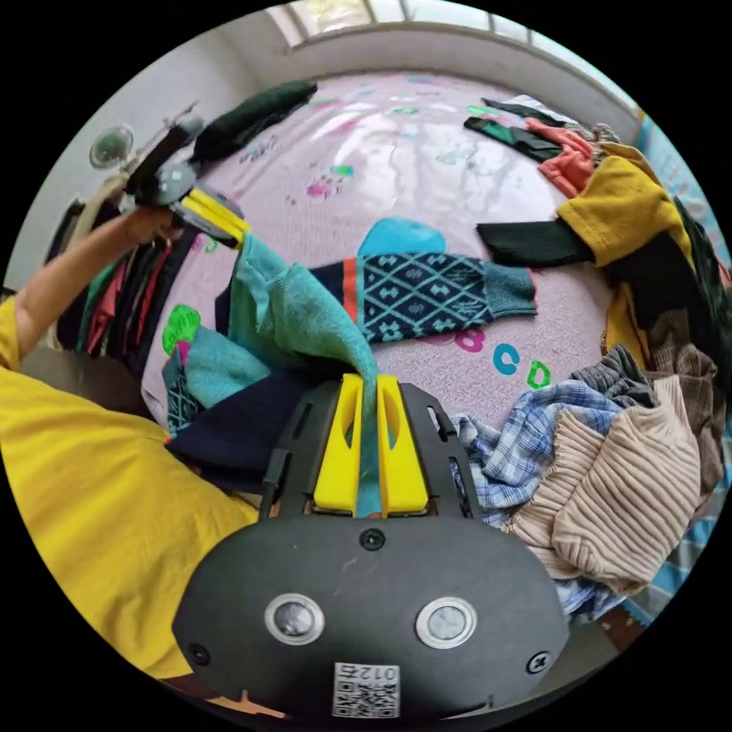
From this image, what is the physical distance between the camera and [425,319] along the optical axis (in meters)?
0.278

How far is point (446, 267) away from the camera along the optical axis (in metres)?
0.278

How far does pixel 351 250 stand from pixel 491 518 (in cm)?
45.4

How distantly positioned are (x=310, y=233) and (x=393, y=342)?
0.270 metres

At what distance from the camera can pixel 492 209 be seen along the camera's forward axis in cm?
28.5

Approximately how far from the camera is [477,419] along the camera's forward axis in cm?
24.9

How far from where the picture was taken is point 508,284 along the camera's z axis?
0.262 m

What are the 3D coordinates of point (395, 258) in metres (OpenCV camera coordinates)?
(0.046, -0.169, 0.288)

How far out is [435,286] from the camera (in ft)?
0.918

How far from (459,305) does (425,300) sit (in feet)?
0.165

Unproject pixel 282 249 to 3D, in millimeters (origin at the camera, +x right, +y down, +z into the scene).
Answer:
(-159, -236, 352)

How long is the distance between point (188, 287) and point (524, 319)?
2.341ft

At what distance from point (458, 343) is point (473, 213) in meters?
0.259

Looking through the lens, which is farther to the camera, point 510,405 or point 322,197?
point 322,197

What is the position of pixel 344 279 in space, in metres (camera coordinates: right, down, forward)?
(-0.030, -0.137, 0.298)

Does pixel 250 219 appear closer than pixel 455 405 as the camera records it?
No

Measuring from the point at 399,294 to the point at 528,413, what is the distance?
239 mm

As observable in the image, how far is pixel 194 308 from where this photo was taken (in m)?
0.385

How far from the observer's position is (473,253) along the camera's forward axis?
288 mm

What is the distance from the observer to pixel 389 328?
284 millimetres

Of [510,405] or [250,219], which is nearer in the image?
[510,405]
